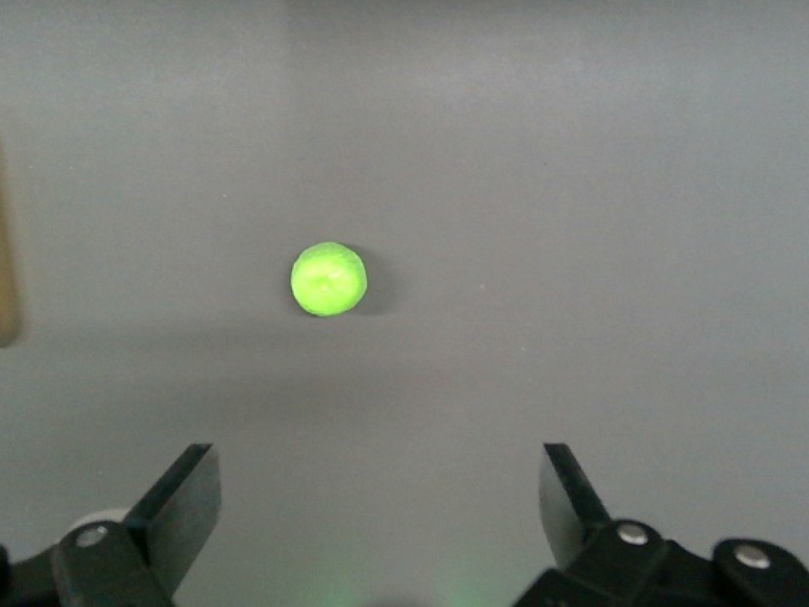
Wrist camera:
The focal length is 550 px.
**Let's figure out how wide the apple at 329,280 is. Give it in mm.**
about 76 millimeters

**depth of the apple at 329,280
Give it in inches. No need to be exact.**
about 21 inches

